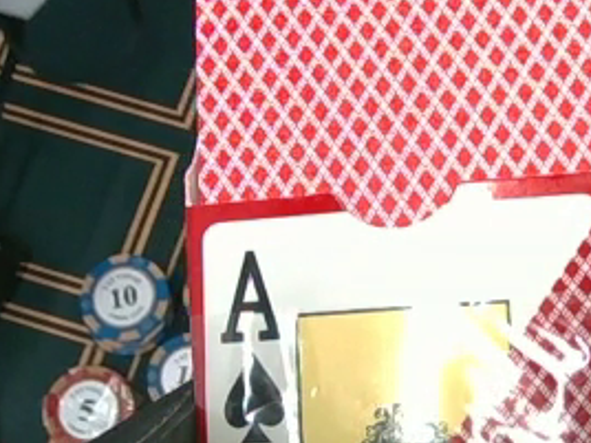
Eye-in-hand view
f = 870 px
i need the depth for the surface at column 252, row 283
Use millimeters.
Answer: The camera is 130 millimeters from the surface at column 252, row 283.
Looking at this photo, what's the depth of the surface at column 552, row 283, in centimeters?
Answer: I'd estimate 11.8 centimeters.
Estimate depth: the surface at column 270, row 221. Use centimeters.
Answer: I'd estimate 13.2 centimeters.
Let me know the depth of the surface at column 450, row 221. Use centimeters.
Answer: It's 12.4 centimeters away.
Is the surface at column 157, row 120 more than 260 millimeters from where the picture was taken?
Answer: yep
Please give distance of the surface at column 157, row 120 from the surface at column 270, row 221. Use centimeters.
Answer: It comes to 32.3 centimeters.
